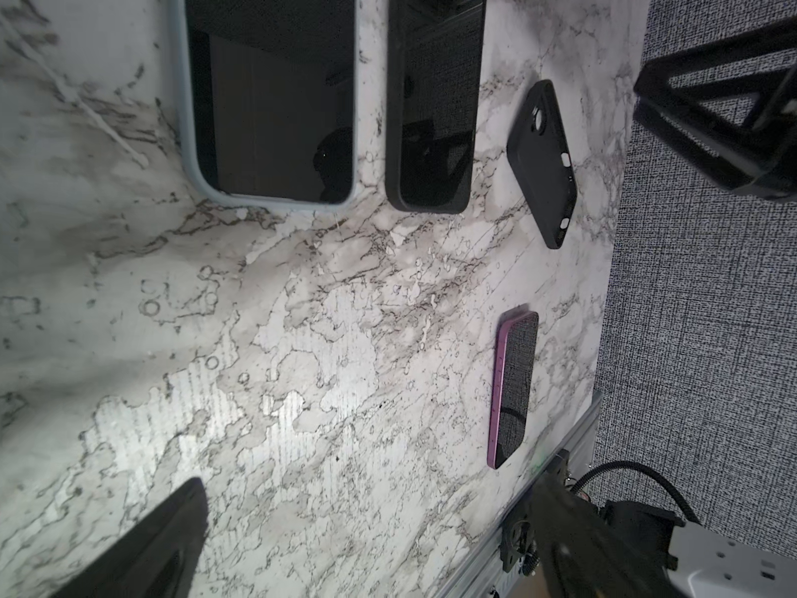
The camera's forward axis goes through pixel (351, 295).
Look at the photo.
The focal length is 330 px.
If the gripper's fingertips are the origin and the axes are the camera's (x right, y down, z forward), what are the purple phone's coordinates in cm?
(14.6, -2.9, 22.6)
